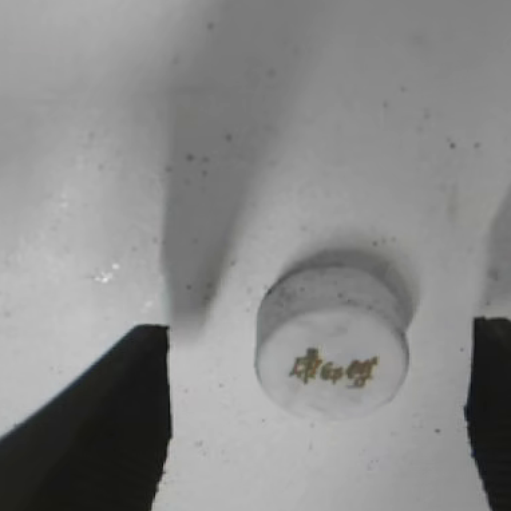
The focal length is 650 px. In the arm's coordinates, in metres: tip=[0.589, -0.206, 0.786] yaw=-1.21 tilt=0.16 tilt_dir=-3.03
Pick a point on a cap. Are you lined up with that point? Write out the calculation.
Cap: pixel (332, 344)
Going straight down, the gripper lands at: (323, 370)
Offset right in the image: about 0.001 m
Offset up in the image: about 0.008 m
Image right, in the arm's axes = (cos(yaw), sin(yaw)) = (cos(-1.21), sin(-1.21)) = (0.353, -0.936)
Image up, in the arm's axes = (-sin(yaw), cos(yaw)) = (0.936, 0.353)
Move = offset right * image right + offset up * image up = 0.001 * (0.353, -0.936) + 0.008 * (0.936, 0.353) = (0.008, 0.002) m
Target = tip + move = (0.589, -0.206) + (0.008, 0.002) = (0.597, -0.204) m
Distance to move = sqrt(0.008^2 + 0.002^2) = 0.008 m
Lined up (within 0.02 m)? 0.008 < 0.02, so yes
